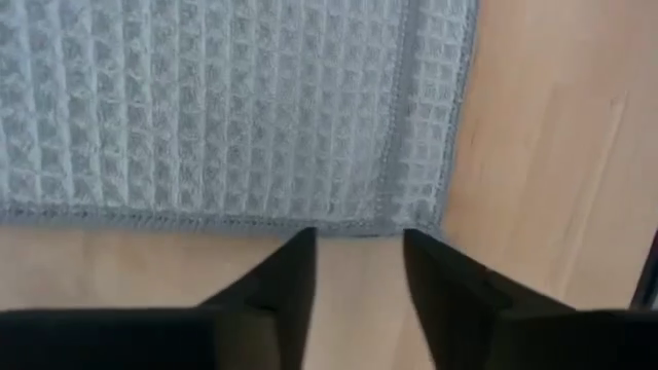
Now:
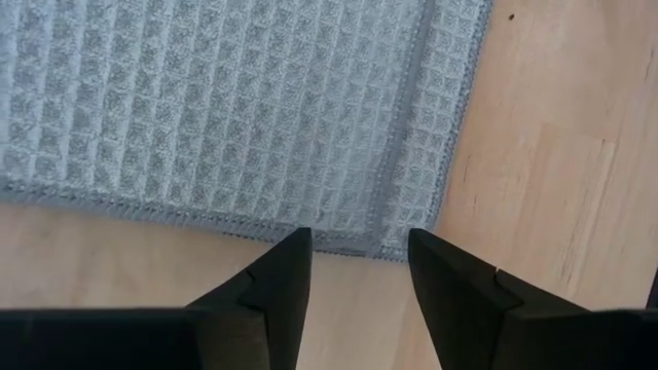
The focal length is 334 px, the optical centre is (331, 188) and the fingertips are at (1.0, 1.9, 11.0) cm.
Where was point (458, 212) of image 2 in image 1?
[466, 181]
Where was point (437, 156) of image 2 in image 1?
[442, 128]
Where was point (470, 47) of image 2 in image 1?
[467, 8]
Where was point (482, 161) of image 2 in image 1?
[489, 127]
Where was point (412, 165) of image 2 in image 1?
[418, 141]
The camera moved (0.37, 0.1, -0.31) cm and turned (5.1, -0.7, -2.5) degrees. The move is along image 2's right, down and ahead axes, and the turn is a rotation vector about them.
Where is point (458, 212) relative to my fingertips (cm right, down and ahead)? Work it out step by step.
Match in image 1: (466, 181)
Lens distortion: small
With the camera's turn undone = (466, 181) rotated by (-5.1, 0.7, 2.5) degrees = (471, 217)
Disparity in x = 471 - 458 = 13 px
Pixels from centre = 471 - 331 = 140 px
Depth = (focal length × move right - pixels from centre × move ahead) / disparity = (334 × 0.37 - 140 × (-0.31)) / 13 = (123.58 - (-43.4)) / 13 = 166.98 / 13 = 12.8 cm
Right of the camera = (x - centre x) × depth / focal length = (458 - 331) × 12.8 / 334 = 4.9 cm
Down from the camera = (y - centre y) × depth / focal length = (212 - 188) × 12.8 / 334 = 0.9 cm
From the fingertips = (right, down, depth) - fingertips = (4.9, 0.9, 12.8) - (1.0, 1.9, 11.0) = (3.9, -1.0, 1.8) cm
Between the fingers? no
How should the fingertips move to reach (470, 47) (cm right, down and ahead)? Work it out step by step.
Match in image 1: (467, 8)
Lens distortion: small
With the camera's turn undone = (467, 8) rotated by (-5.1, 0.7, 2.5) degrees = (473, 50)
Disparity in x = 473 - 470 = 3 px, too small to triangulate
Estimated depth ≈ 12.4 cm
Right of the camera = (x - centre x) × depth / focal length = (470 - 331) × 12.4 / 334 = 5.2 cm
Down from the camera = (y - centre y) × depth / focal length = (47 - 188) × 12.4 / 334 = -5.2 cm
From the fingertips = (right, down, depth) - fingertips = (5.2, -5.2, 12.4) - (1.0, 1.9, 11.0) = (4.2, -7.1, 1.4) cm
Between the fingers? no
